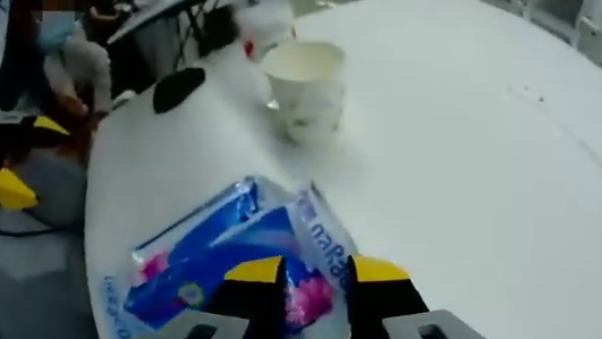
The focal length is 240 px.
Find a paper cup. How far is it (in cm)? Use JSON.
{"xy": [303, 70], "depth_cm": 17.1}
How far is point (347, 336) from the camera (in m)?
0.11
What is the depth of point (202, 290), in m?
0.12
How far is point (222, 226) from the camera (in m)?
0.15
